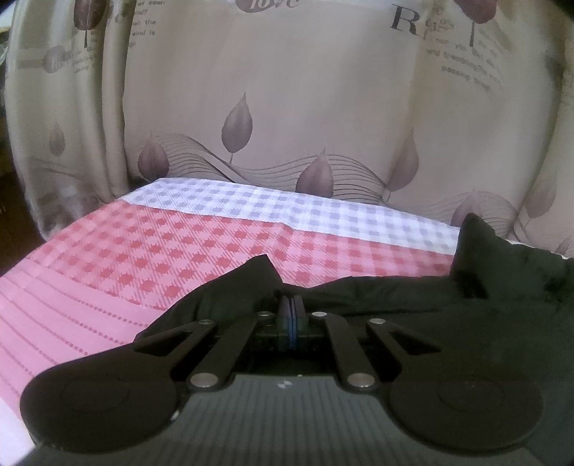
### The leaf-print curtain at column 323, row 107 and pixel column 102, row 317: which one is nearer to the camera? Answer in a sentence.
Looking at the leaf-print curtain at column 323, row 107 and pixel column 102, row 317, the camera sits closer to pixel column 102, row 317.

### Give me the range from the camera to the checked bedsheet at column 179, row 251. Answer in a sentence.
Along the camera's viewing axis, the checked bedsheet at column 179, row 251 is 26.2 cm out.

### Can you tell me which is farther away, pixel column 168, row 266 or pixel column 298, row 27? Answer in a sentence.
In terms of distance to the camera, between pixel column 168, row 266 and pixel column 298, row 27 the larger belongs to pixel column 298, row 27.

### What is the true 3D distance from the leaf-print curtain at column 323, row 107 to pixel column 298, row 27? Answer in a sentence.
The straight-line distance between the leaf-print curtain at column 323, row 107 and pixel column 298, row 27 is 12.9 cm.

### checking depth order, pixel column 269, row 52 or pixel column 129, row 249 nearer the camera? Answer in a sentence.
Of pixel column 269, row 52 and pixel column 129, row 249, the camera is closer to pixel column 129, row 249.

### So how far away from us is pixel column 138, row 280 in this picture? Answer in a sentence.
Relative to the camera, pixel column 138, row 280 sits at a depth of 22.0 cm.

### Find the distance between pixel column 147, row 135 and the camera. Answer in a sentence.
Relative to the camera, pixel column 147, row 135 sits at a depth of 38.8 cm.

